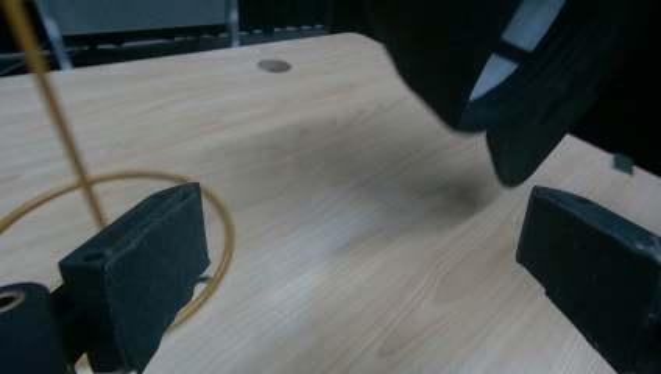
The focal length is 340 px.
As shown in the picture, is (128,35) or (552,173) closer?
(552,173)

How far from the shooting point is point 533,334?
8.83 inches

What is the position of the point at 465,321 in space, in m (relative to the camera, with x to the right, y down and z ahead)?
(0.090, 0.090, 0.225)

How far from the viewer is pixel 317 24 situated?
2573 mm

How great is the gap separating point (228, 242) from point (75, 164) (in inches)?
4.09

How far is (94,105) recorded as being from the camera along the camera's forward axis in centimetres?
36.6

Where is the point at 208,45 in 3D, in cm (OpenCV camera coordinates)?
(-73.1, -84.4, 200.8)

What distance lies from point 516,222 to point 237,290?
25.0cm

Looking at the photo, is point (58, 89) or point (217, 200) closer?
point (217, 200)

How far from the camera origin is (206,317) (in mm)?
205

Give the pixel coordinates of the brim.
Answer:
[529, 136]

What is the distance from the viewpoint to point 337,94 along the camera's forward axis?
0.460 m

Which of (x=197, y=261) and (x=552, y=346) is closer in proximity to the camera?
(x=197, y=261)

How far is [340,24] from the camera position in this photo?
4.733 ft

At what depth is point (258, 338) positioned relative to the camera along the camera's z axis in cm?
19.9

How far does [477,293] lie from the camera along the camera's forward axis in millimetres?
243

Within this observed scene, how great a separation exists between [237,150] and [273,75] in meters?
0.188
